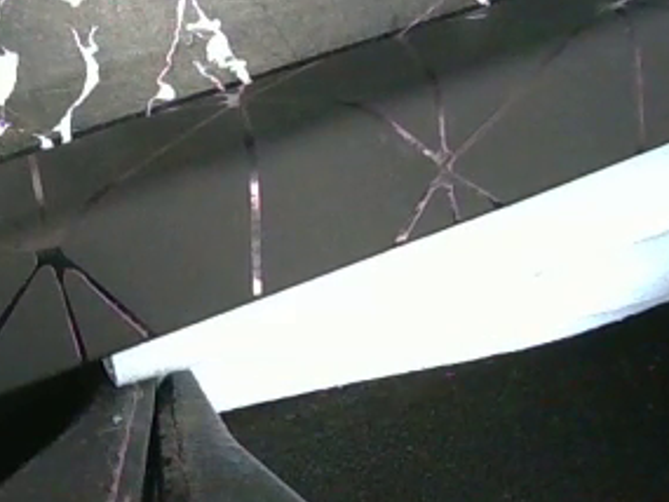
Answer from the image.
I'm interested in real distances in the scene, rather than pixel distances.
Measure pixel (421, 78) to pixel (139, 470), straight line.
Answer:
About 0.065 m.
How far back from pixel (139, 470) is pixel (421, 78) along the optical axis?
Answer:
Just about 0.035 m.
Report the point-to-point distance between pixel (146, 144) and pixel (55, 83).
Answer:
Somewhere around 0.020 m.
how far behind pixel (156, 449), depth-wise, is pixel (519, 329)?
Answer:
Something like 0.066 m.
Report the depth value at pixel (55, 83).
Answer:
About 0.132 m.
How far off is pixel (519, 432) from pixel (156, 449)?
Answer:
Close to 0.092 m.
